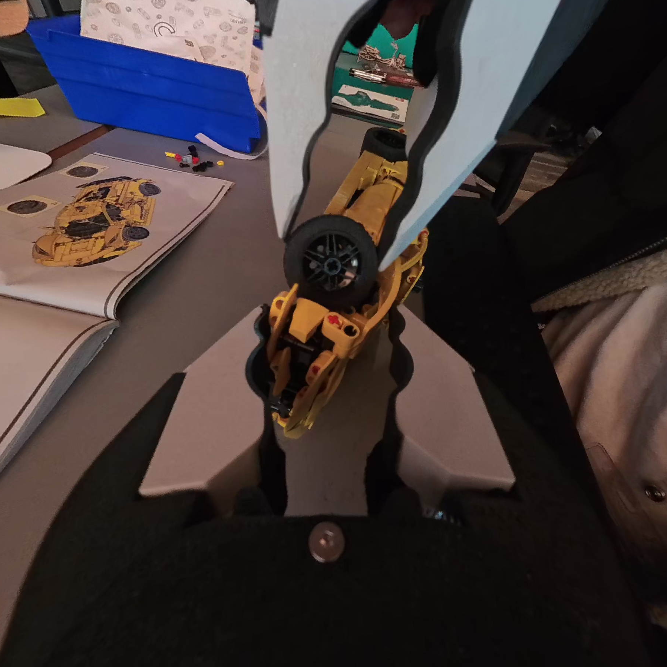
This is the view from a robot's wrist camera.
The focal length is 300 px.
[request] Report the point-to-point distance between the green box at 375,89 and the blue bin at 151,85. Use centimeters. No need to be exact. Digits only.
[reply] 62
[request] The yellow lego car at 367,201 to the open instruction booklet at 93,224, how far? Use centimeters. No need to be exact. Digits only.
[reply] 29
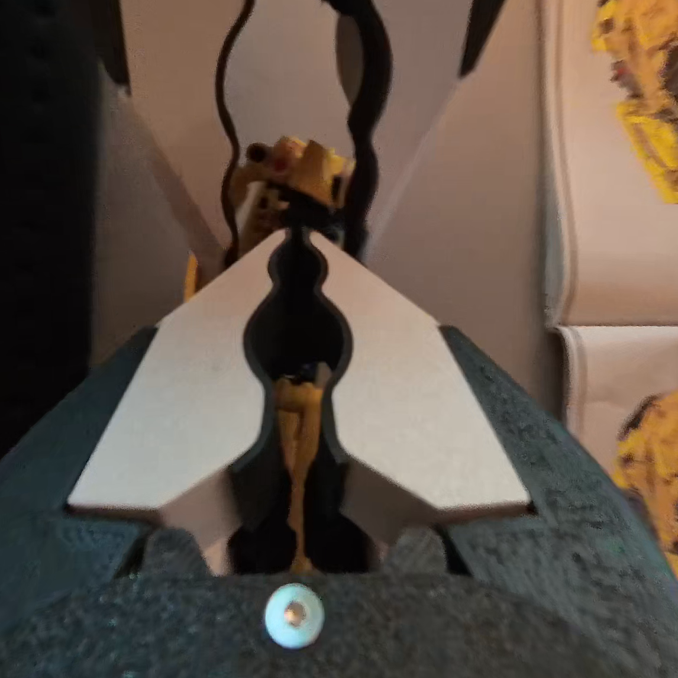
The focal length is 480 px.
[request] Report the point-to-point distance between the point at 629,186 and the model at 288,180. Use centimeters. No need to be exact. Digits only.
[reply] 24
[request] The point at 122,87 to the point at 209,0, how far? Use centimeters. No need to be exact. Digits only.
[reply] 3
